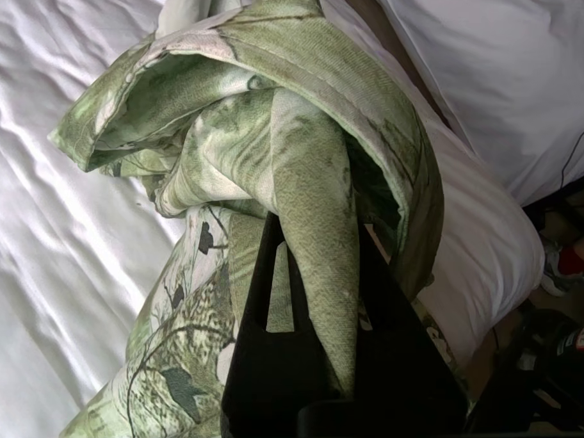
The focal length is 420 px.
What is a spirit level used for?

It is used to check whether a surface is level or upright.

How far away from the viewer does the shirt at <259, 116> sit? I need it in metres. A rough figure will do. Digits only.

0.11

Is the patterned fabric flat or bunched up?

The patterned fabric is bunched up.

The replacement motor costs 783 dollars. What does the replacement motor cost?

783 dollars

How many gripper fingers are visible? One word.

Two

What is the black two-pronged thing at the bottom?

A gripper

